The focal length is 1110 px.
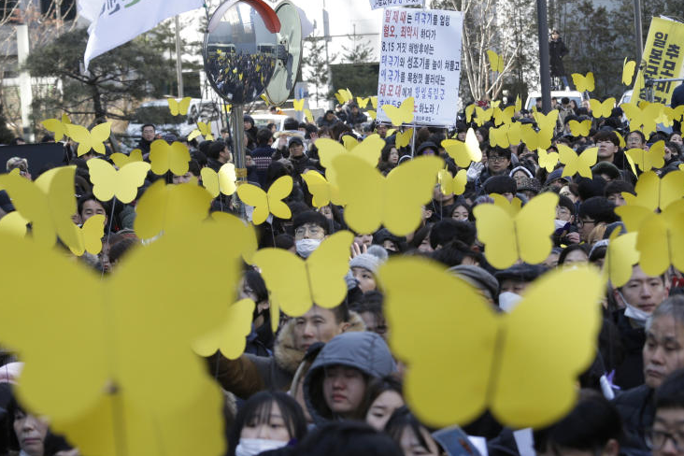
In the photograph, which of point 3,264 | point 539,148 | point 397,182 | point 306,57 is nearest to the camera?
point 3,264

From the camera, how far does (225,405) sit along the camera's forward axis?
3883 millimetres

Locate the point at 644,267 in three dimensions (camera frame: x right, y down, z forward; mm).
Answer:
(1108, 145, 4048)

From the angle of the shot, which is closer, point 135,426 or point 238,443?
point 135,426

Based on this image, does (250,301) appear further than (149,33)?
No

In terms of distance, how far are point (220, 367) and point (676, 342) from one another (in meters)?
1.78

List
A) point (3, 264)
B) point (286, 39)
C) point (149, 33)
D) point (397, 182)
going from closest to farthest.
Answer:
point (3, 264) → point (397, 182) → point (286, 39) → point (149, 33)

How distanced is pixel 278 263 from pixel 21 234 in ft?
4.63

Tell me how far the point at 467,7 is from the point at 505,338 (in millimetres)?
32256

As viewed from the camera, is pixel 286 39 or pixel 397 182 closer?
pixel 397 182

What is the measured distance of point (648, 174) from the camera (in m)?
5.20

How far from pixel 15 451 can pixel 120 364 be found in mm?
2127

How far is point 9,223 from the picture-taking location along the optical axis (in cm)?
495

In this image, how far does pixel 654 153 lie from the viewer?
8.07 m

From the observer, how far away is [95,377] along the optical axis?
210 cm

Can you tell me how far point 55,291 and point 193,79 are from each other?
3427 centimetres

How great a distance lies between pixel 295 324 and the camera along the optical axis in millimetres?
4433

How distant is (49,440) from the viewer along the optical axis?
3.44m

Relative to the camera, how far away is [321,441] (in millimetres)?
2652

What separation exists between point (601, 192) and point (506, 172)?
202cm

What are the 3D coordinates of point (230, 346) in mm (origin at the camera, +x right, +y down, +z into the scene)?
(-412, 436, 4115)

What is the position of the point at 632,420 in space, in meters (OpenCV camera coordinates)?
(0.92, 0.61, 3.50)

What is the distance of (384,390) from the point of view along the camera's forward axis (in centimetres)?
351
